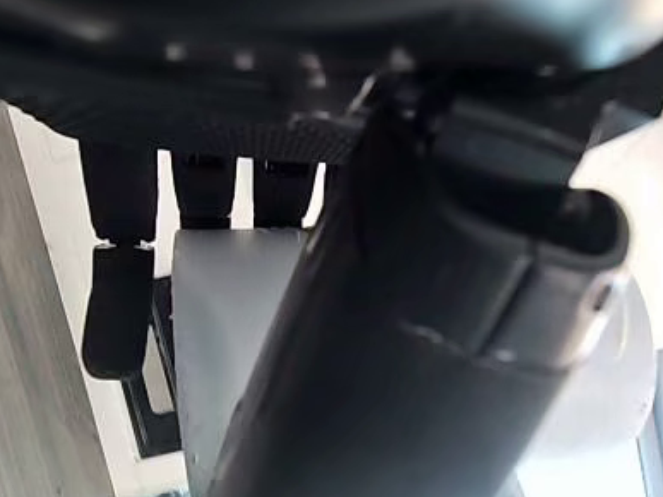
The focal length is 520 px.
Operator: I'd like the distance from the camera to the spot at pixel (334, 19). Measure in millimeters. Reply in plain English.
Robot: It's about 46 mm away.
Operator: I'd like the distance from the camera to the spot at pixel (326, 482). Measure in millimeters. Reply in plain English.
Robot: It's about 64 mm away.
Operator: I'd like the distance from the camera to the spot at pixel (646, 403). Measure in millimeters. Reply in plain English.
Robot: It's about 132 mm away.
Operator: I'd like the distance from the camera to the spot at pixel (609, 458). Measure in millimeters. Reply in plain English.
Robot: It's about 131 mm away.
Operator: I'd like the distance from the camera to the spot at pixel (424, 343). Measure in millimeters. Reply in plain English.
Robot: It's about 57 mm away.
